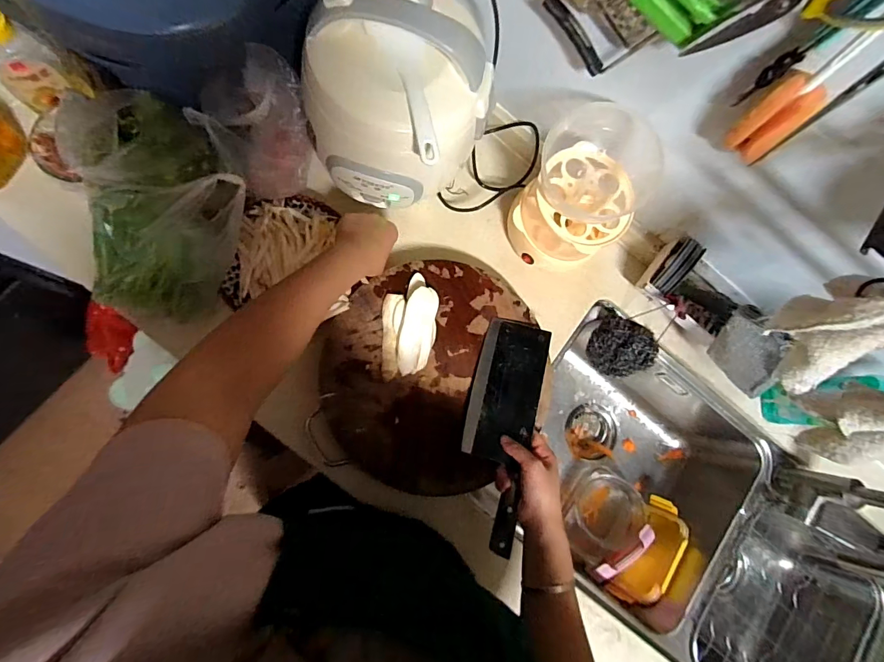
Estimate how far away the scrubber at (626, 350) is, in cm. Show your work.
Opposite edges: (586, 346), (659, 346)
Real size ≈ 12.1 cm
Size in the image = 659 - 586 = 73 px
Focal length ≈ 420 px
Depth = focal length × real size / size in the image = 420 × 12.1 / 73 = 69.6 cm
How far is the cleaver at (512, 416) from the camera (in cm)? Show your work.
Opposite edges: (534, 325), (491, 549)
Real size ≈ 30.6 cm
Size in the image = √((534 - 491)² + (549 - 325)²) = 228 px
Depth = focal length × real size / size in the image = 420 × 30.6 / 228 = 56.4 cm
